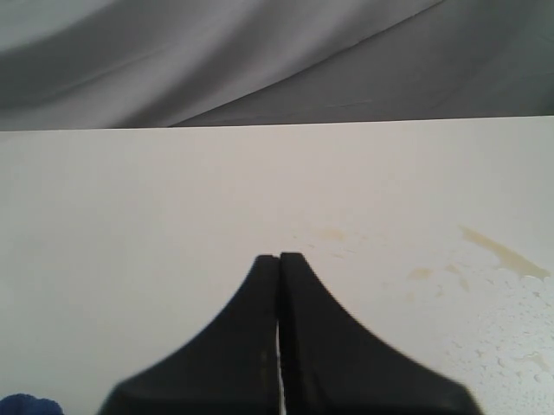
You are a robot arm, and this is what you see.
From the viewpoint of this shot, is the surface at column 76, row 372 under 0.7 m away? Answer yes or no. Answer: yes
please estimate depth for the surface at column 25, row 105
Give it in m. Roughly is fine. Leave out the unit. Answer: 1.23
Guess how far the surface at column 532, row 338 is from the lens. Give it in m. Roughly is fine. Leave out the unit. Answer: 0.32
